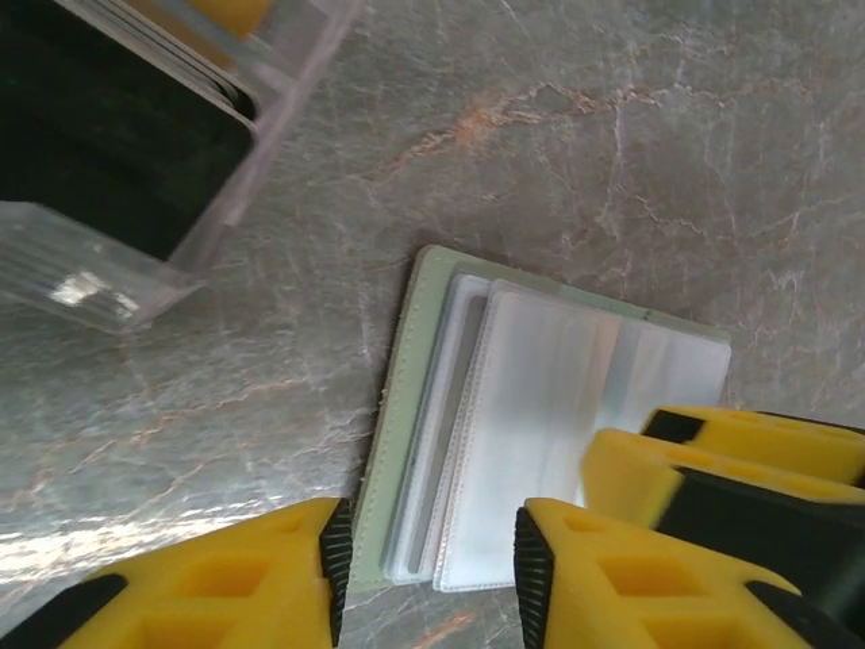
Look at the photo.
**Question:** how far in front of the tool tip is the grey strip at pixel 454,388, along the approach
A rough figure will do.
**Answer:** 7 cm

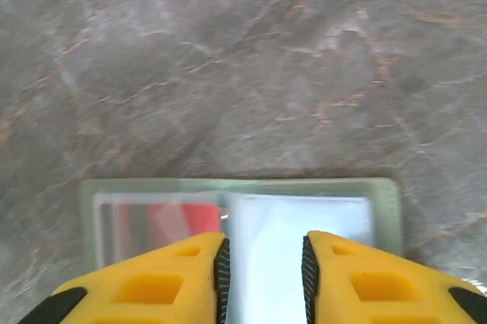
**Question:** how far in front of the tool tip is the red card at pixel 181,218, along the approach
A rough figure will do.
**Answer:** 7 cm

